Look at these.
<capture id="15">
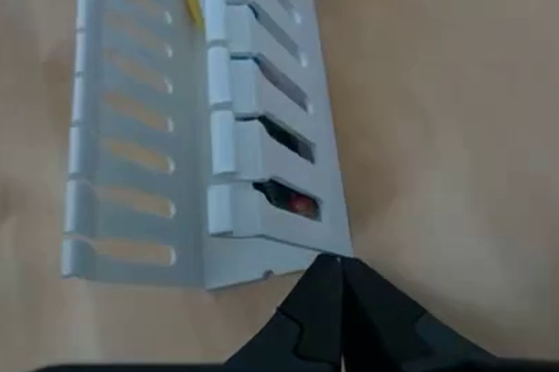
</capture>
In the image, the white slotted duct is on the left.
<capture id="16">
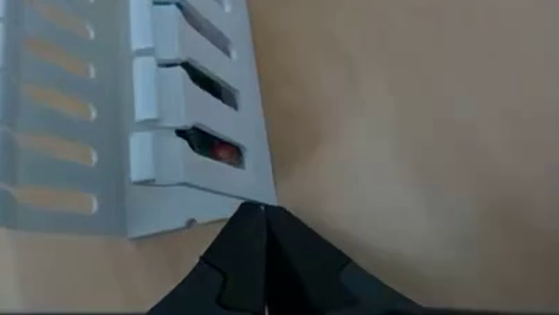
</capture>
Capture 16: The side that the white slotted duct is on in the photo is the left.
